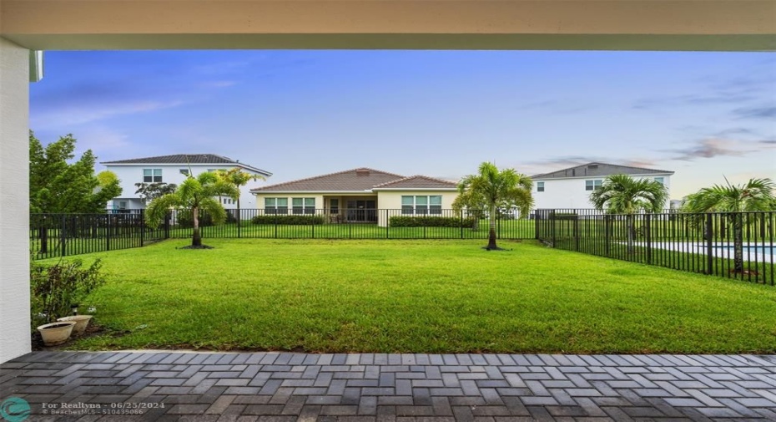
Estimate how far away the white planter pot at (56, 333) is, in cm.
395.0
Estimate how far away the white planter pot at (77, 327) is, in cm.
423.6
